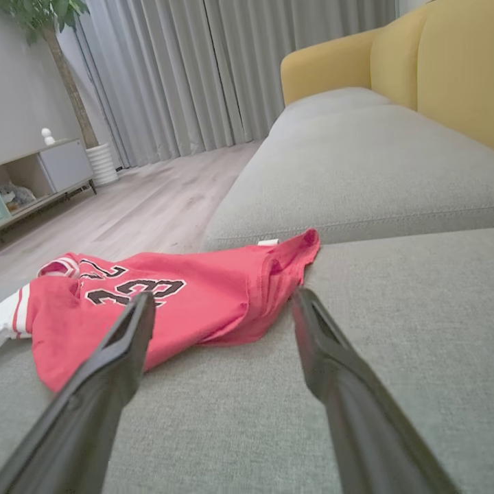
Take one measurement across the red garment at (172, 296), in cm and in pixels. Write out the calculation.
True size ≈ 28.1 cm
Endpoints: (18, 332), (304, 266)
Apparent size = √((304 - 18)² + (332 - 266)²) = 294 px
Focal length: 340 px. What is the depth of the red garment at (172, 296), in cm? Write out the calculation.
Depth = focal length × true size / apparent size = 340 × 28.1 / 294 = 32.5 cm
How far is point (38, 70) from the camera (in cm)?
286.8
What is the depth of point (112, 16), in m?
3.181
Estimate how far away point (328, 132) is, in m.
0.976
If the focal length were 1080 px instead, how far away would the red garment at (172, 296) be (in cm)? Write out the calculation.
Depth = focal length × true size / apparent size = 1080 × 28.1 / 294 = 103.2 cm
